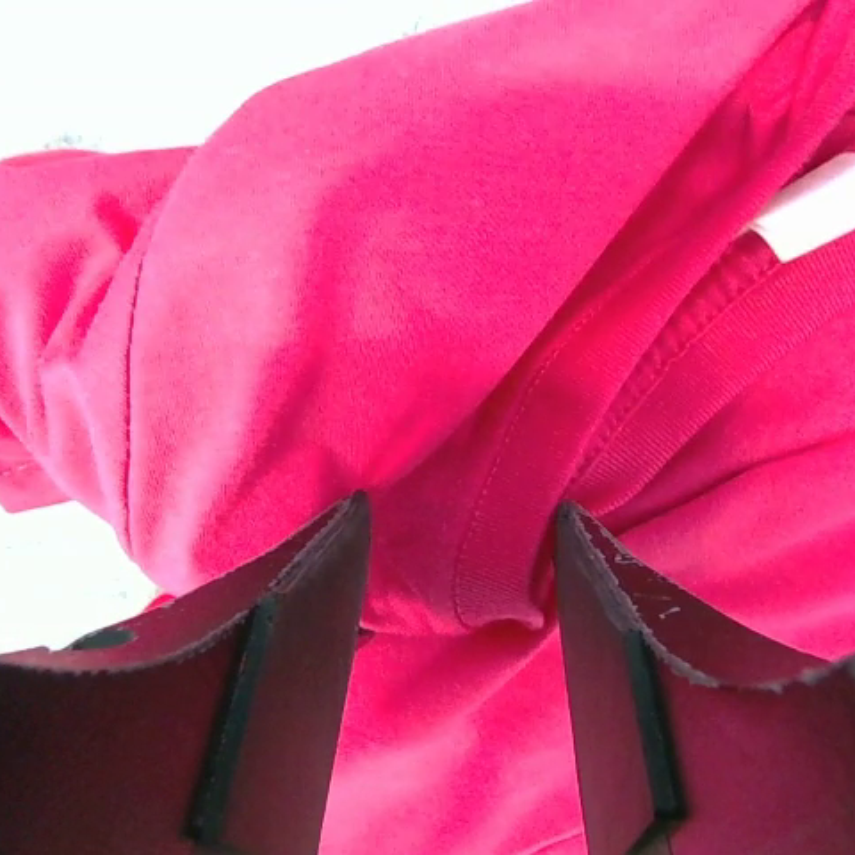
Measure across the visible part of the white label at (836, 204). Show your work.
Physical span ≈ 1.5 cm
Endpoints: (819, 169), (850, 233)
Apparent span = sqrt((850 - 819)^2 + (233 - 169)^2) = 71 px
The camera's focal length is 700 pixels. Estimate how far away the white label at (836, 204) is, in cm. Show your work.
Distance = focal length * physical span / apparent span = 700 * 1.5 / 71 = 14.8 cm
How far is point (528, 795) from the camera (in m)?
0.182
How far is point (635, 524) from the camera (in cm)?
16.1
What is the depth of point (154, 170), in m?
0.139
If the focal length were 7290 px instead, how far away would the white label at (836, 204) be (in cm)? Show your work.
Distance = focal length * physical span / apparent span = 7290 * 1.5 / 71 = 154.0 cm
